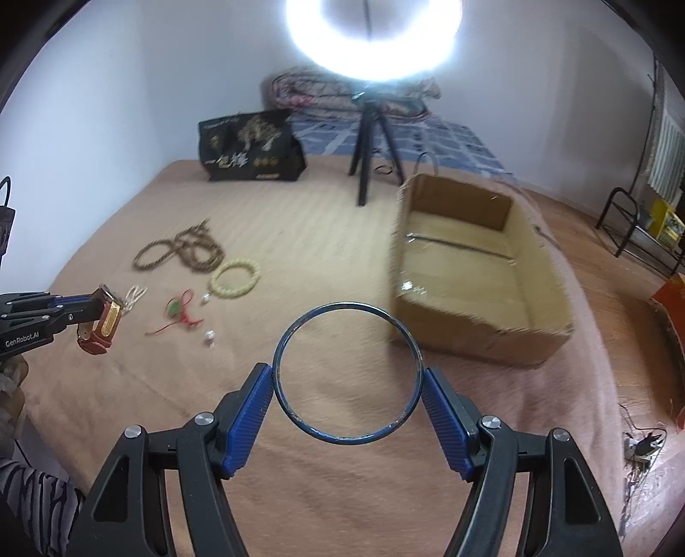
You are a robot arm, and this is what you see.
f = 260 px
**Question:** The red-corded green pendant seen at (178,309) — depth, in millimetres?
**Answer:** 255 millimetres

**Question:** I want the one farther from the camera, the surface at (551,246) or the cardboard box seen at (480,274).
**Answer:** The surface at (551,246)

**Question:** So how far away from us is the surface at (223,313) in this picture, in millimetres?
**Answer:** 254 millimetres

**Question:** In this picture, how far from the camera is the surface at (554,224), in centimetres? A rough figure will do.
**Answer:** 107 centimetres

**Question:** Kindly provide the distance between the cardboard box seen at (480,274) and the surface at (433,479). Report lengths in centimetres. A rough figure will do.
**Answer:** 23 centimetres

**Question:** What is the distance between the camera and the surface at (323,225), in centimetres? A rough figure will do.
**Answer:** 36 centimetres

